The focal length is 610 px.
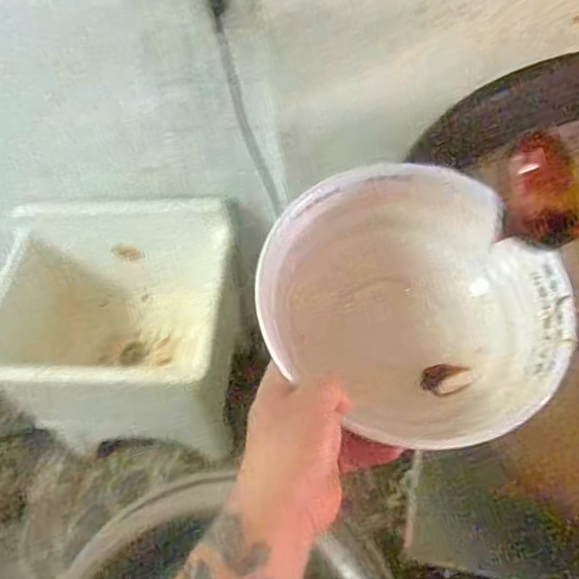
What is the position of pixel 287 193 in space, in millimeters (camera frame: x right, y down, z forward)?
(-4, -179, 1150)

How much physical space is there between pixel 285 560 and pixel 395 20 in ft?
2.85

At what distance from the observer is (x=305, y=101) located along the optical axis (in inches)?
41.85

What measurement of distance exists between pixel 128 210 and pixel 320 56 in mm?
628

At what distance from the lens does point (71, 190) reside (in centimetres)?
141.1

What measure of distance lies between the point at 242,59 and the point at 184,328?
0.72 meters

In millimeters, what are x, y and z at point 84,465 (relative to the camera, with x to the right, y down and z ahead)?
(-548, 471, 1631)

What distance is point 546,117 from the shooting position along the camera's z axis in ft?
2.63

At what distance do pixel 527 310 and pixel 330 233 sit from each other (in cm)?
15.8

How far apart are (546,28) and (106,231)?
3.307 ft

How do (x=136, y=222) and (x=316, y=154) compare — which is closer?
(x=316, y=154)

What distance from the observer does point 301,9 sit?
97.1 cm

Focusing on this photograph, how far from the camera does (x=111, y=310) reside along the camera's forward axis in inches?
59.86

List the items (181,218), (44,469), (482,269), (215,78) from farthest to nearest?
(44,469) > (181,218) > (215,78) > (482,269)

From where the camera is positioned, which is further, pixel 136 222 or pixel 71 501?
pixel 71 501

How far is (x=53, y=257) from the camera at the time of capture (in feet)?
4.75

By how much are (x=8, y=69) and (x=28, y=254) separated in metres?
0.41

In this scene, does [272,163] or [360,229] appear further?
[272,163]

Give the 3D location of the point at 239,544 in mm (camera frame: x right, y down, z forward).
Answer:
(-26, 130, 312)

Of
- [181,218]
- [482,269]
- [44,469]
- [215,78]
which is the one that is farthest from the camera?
[44,469]

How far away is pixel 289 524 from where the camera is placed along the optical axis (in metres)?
0.33

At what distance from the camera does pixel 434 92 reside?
101.4 cm

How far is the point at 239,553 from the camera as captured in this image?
31.0 centimetres
